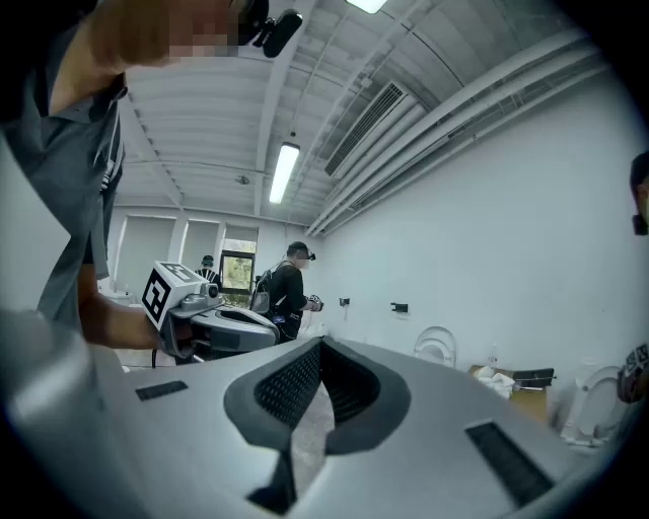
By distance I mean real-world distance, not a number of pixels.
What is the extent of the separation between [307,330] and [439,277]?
2.274 m

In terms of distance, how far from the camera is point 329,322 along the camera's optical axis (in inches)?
115.68

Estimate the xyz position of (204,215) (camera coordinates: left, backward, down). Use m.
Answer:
(2.547, -2.711, -0.988)

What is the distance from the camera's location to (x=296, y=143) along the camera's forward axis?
4.929ft

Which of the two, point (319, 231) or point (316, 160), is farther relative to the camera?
point (319, 231)

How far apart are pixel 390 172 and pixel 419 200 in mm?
426

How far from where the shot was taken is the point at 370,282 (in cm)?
202.2

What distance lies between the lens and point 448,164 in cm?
108.9

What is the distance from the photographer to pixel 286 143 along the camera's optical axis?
4.020ft

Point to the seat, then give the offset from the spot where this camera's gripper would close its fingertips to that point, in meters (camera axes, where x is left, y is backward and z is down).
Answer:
[435, 345], offset (-0.842, -0.804, 0.572)

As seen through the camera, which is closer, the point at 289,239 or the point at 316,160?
the point at 316,160

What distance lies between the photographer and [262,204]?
2764 millimetres

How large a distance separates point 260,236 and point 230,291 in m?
1.309

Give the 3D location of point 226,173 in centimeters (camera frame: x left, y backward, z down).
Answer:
(145.0, -187.9, -131.4)

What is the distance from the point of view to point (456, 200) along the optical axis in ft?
3.447

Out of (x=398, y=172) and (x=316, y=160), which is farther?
(x=316, y=160)

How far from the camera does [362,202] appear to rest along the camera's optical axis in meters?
2.234
